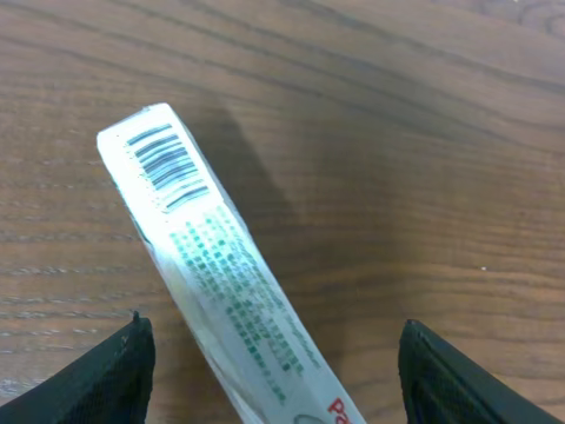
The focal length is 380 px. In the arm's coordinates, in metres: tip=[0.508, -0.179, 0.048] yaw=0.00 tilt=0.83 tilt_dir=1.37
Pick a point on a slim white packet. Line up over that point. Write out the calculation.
Slim white packet: pixel (278, 381)
Where the gripper would land: (272, 350)
Error right in the image ~ 0.002 m
Error up in the image ~ -0.007 m
Image right, in the arm's axes = (cos(yaw), sin(yaw)) = (cos(0.00), sin(0.00)) = (1.000, 0.000)
Image up, in the arm's axes = (-sin(yaw), cos(yaw)) = (0.000, 1.000)
Move = error right * image right + error up * image up = 0.002 * (1.000, 0.000) + (-0.007) * (0.000, 1.000) = (0.002, -0.007) m
New position = tip + move = (0.508, -0.179) + (0.002, -0.007) = (0.510, -0.186) m
Length of the move = sqrt(0.002**2 + (-0.007)**2) = 0.007 m
Lined up already (within 0.02 m)? 0.007 < 0.02, so yes
